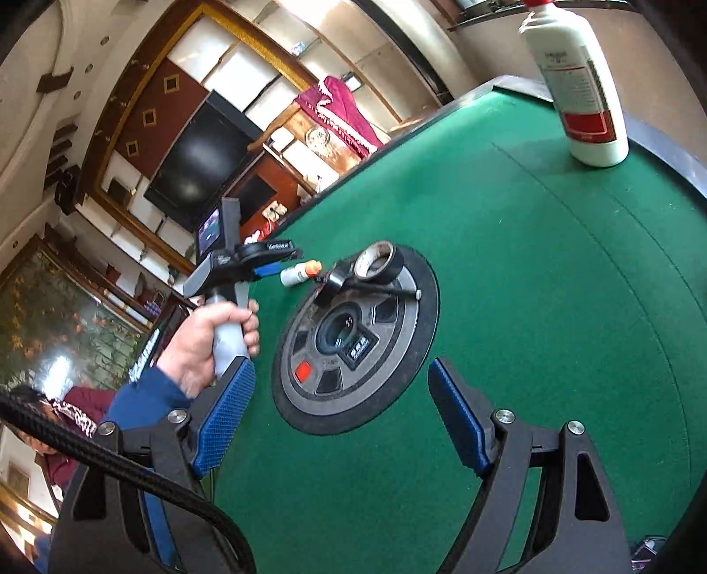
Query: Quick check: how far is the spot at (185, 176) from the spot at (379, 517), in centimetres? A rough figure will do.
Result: approx 242 cm
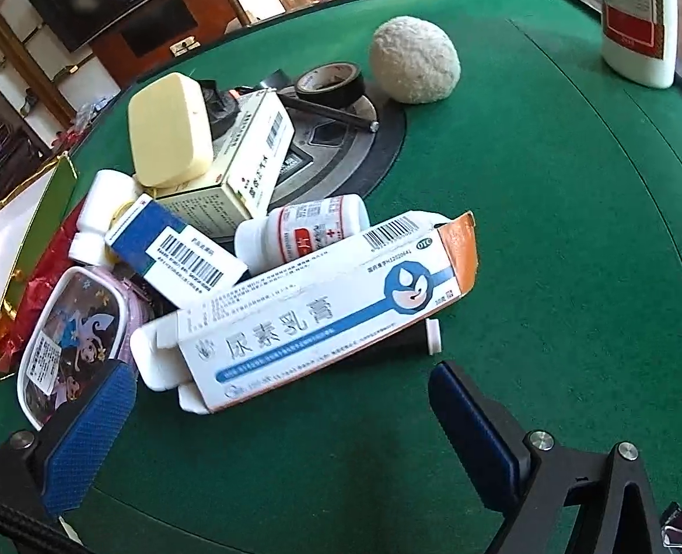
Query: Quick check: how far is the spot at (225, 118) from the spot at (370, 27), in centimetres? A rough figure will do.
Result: approx 26 cm
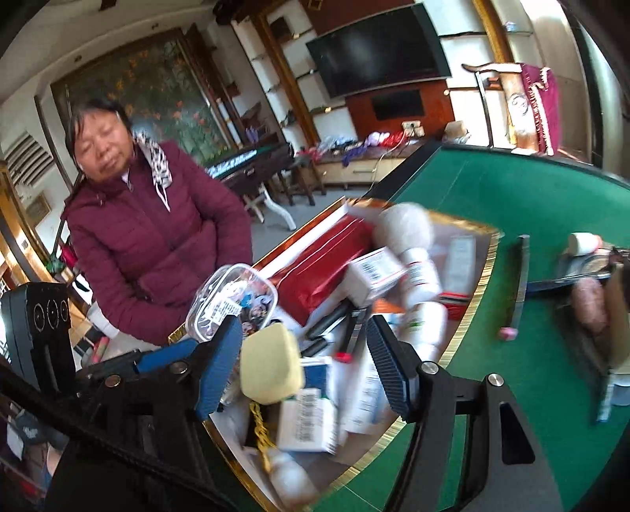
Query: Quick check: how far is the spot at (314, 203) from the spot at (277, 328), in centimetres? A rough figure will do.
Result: approx 211 cm
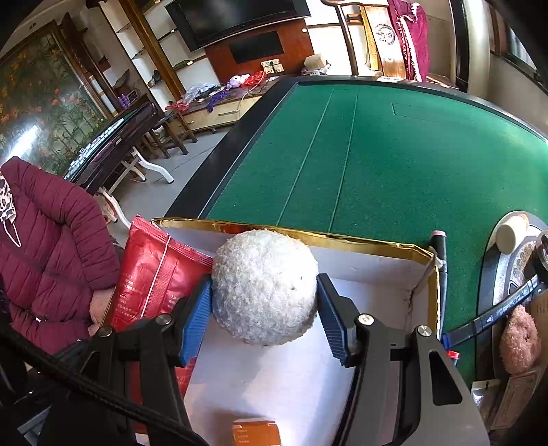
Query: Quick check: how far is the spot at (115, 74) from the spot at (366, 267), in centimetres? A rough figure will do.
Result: approx 332 cm
